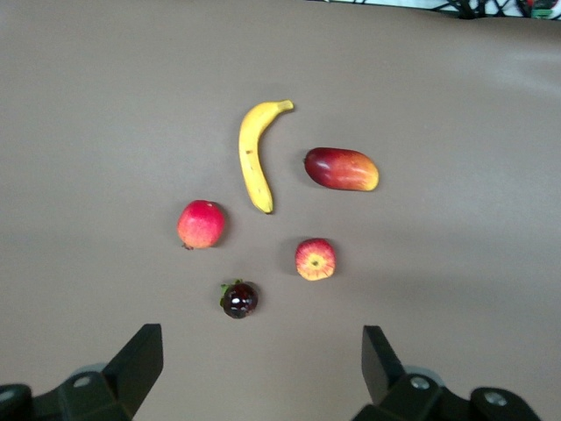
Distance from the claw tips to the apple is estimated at 15 inches.
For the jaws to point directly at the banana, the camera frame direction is up.
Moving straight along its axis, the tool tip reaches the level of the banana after 16 inches.
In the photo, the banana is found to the left of the gripper.
